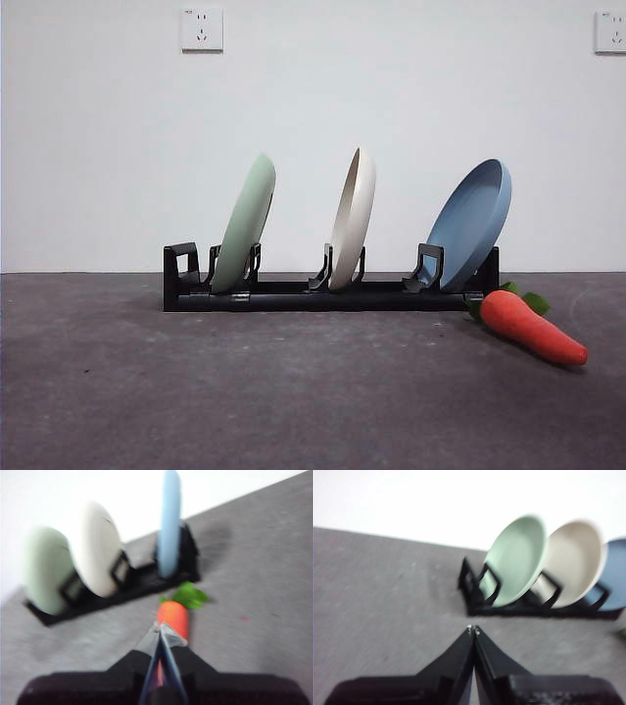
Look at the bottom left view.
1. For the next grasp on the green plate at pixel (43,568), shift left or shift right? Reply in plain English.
In this image, the green plate at pixel (43,568) sits on the gripper's left.
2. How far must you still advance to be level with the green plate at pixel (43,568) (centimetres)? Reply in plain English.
Only counting the approach direction, the green plate at pixel (43,568) is forward of the fingertip plane by 30.6 centimetres.
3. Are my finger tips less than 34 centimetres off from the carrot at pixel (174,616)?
Yep
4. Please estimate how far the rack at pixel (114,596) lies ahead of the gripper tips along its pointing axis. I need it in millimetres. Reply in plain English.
The approach depth from the fingertips to the rack at pixel (114,596) is about 311 millimetres.
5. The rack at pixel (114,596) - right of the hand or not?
Nope
